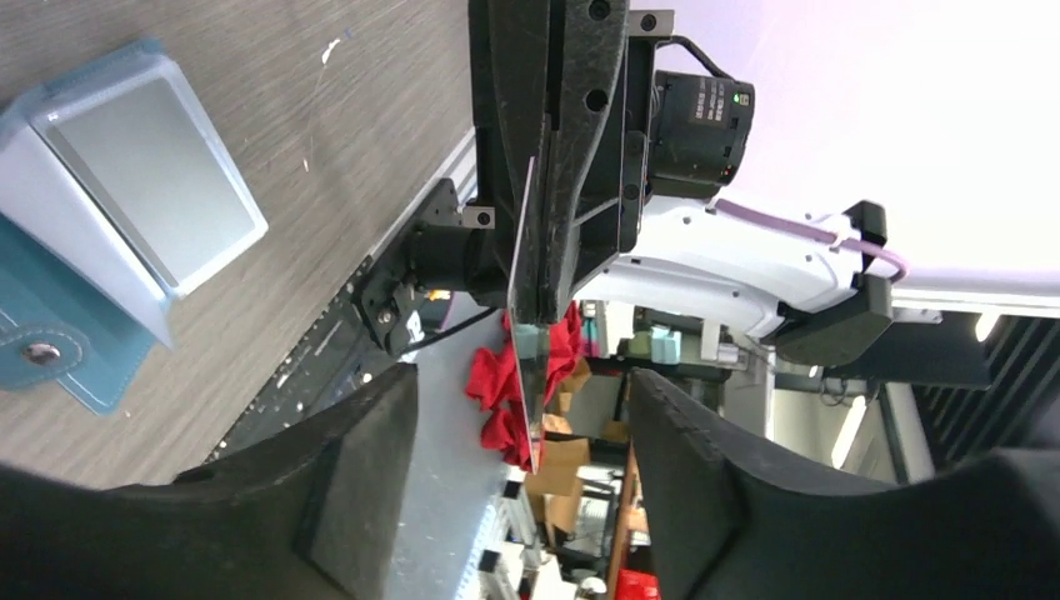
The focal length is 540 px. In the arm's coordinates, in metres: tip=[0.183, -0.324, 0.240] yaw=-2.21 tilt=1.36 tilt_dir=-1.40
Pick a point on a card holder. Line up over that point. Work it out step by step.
Card holder: pixel (64, 309)
Going straight down, the gripper lands: left of the image
Error right in the image ≈ 0.007 m
Error up in the image ≈ 0.010 m
Image right, in the arm's axes = (cos(yaw), sin(yaw)) = (cos(-2.21), sin(-2.21)) = (-0.597, -0.803)
Image up, in the arm's axes = (-sin(yaw), cos(yaw)) = (0.803, -0.597)
Move = error right × image right + error up × image up = 0.007 × (-0.597, -0.803) + 0.010 × (0.803, -0.597) = (0.004, -0.012) m
New position = tip + move = (0.183, -0.324) + (0.004, -0.012) = (0.187, -0.336) m
Length of the move = √(0.004² + (-0.012)²) = 0.013 m
Lined up already (within 0.02 m)? 0.013 < 0.02, so yes
